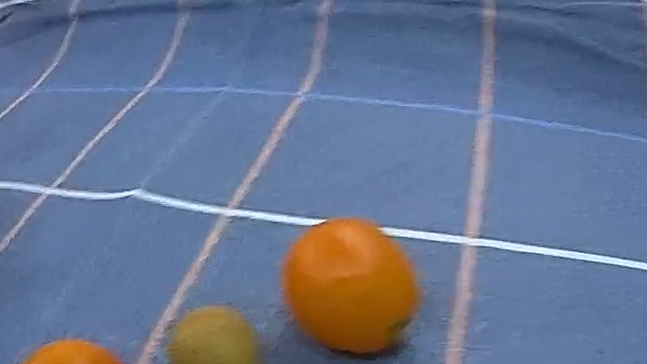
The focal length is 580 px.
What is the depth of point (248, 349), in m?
0.151
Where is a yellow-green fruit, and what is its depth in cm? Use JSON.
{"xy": [213, 346], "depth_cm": 14.7}
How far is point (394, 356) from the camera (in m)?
0.164
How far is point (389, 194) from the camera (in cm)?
21.7
